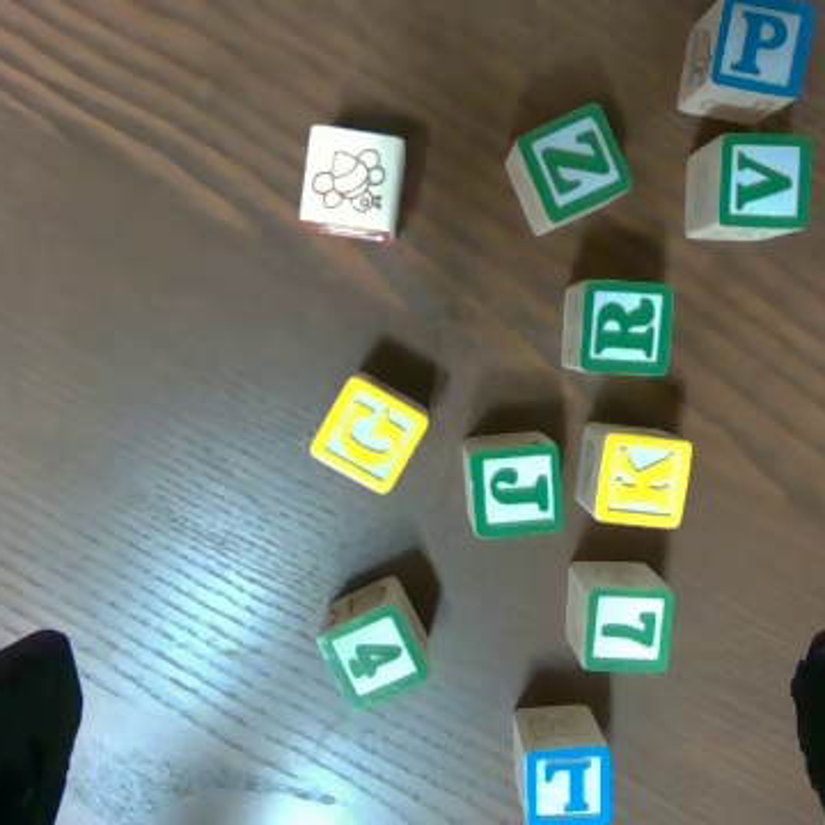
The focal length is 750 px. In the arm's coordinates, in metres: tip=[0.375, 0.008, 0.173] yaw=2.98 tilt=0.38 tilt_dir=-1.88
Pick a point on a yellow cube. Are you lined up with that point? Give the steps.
Yellow cube: pixel (372, 427)
Going straight down, the gripper lands at: (402, 478)
Gap right in the image ≈ -0.010 m
Gap up in the image ≈ 0.018 m
Image right, in the arm's axes = (cos(yaw), sin(yaw)) = (cos(2.98), sin(2.98)) = (-0.987, 0.161)
Image up, in the arm's axes = (-sin(yaw), cos(yaw)) = (-0.161, -0.987)
Move = gap right * image right + gap up * image up = -0.010 * (-0.987, 0.161) + 0.018 * (-0.161, -0.987) = (0.007, -0.019) m
New position = tip + move = (0.375, 0.008) + (0.007, -0.019) = (0.382, -0.011) m
Length of the move = sqrt(0.007^2 + (-0.019)^2) = 0.02025 m
Lined up (within 0.02 m)? 0.02025 >= 0.02, so no
